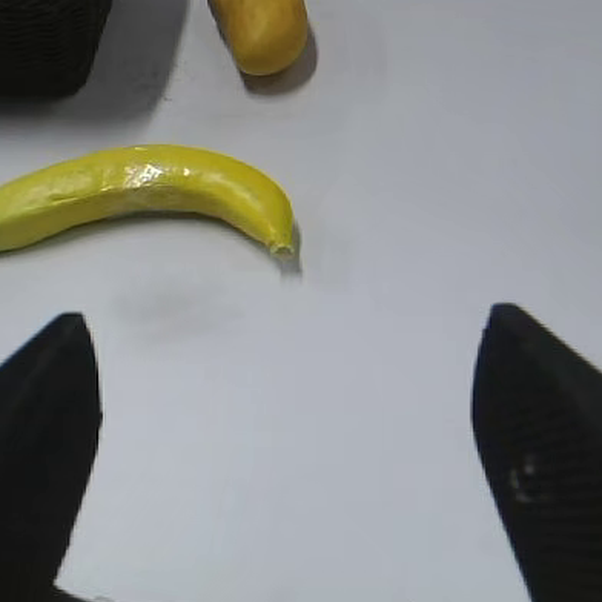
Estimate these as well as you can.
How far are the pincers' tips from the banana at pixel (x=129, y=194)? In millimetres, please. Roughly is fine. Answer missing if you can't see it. 318
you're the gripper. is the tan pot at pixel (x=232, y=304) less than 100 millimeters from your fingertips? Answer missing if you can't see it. missing
